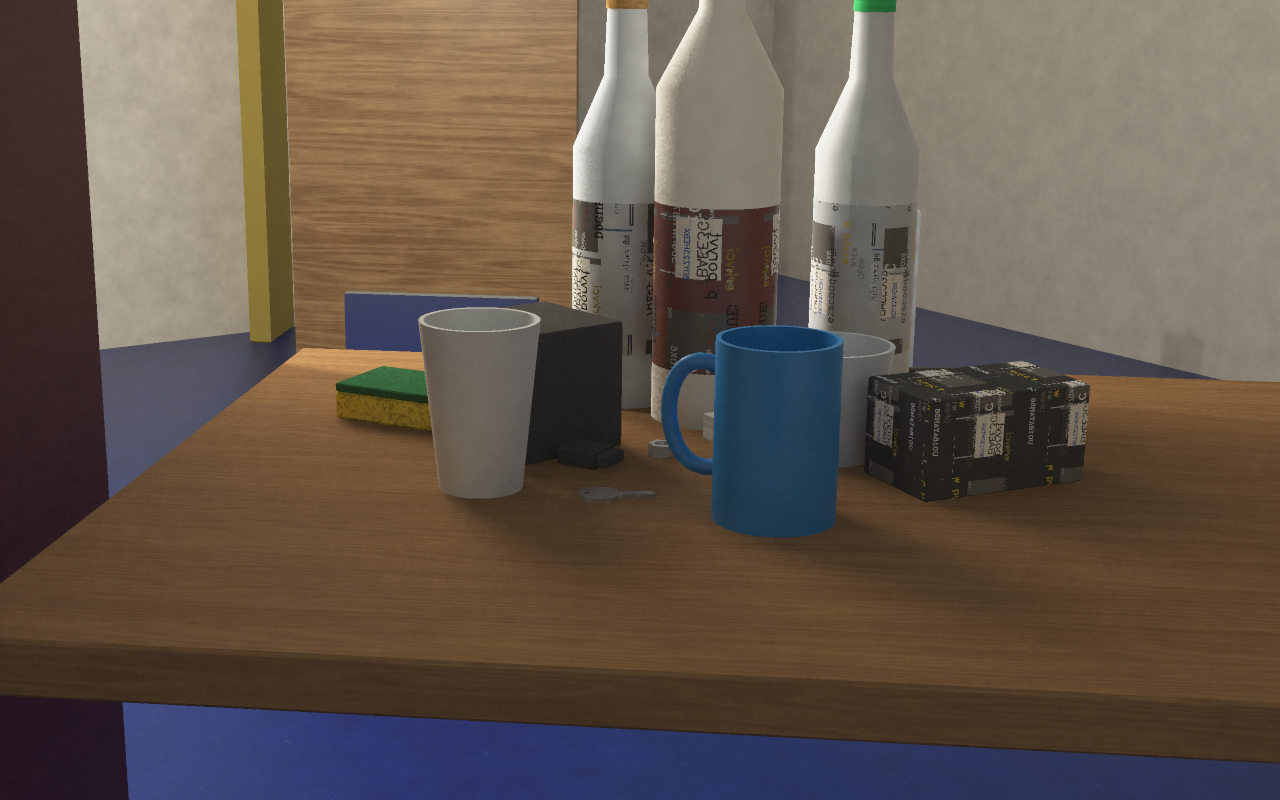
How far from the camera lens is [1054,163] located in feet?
14.46

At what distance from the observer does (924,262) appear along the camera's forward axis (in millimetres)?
4835

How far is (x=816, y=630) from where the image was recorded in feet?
2.79

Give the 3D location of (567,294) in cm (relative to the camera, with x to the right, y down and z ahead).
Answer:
(-15.5, -22.6, 370.1)

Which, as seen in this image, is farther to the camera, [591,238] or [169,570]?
[591,238]

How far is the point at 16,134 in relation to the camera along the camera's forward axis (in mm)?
1299

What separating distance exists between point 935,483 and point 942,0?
381.8 cm

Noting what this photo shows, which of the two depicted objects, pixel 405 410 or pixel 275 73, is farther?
pixel 275 73

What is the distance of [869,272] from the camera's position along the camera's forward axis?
1.25 m

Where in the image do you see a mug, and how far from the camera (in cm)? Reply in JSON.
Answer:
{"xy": [768, 428], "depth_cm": 97.2}

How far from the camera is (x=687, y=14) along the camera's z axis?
503.0 cm

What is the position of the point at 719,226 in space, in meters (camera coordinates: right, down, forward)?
(0.054, -0.117, 1.171)

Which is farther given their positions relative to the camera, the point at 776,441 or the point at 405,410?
the point at 405,410

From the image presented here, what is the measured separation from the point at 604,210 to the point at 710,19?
0.16 metres

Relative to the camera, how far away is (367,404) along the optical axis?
121.0 cm

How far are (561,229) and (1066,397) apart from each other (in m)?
2.65

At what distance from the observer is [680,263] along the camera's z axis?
1186 millimetres

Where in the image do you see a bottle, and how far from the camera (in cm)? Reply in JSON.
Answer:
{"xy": [867, 197], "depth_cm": 123.2}

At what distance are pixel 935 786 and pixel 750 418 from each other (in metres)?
1.20
